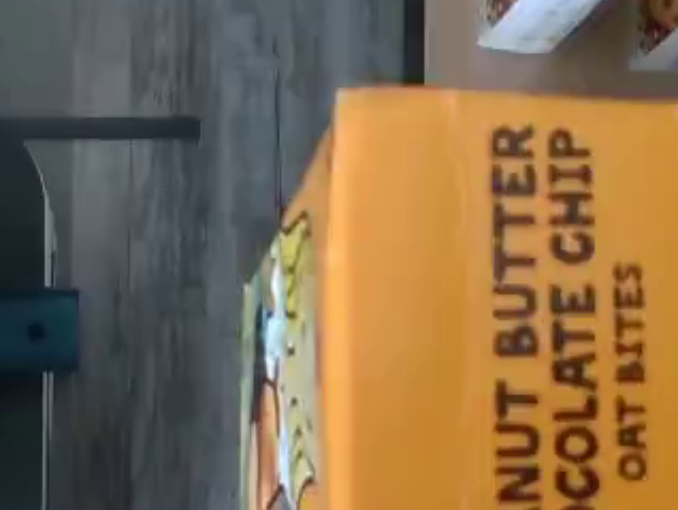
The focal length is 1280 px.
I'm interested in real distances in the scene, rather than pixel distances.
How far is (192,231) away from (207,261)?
1.07 inches

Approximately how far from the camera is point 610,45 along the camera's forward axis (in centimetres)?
103.3

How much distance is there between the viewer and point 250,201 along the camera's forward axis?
1048 mm

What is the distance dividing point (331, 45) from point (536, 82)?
176 mm

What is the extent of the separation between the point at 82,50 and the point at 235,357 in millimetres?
282

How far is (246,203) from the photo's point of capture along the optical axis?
104.7 centimetres

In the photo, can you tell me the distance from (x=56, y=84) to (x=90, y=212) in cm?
11.0

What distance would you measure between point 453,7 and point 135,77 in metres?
0.261

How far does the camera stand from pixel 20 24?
3.448 feet

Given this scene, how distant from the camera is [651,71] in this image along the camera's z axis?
1031mm

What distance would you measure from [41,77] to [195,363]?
0.265 metres

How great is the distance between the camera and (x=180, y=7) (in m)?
1.073

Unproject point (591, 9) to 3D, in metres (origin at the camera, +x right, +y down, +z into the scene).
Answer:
(0.179, -0.173, 0.945)

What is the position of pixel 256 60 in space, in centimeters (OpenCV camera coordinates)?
(-6.8, -16.0, 107.3)

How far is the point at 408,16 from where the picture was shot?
1094 mm

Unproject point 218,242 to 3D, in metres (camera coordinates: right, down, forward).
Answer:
(-0.097, -0.011, 1.036)

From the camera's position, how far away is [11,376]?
667 millimetres

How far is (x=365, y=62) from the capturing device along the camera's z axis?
1.088 metres
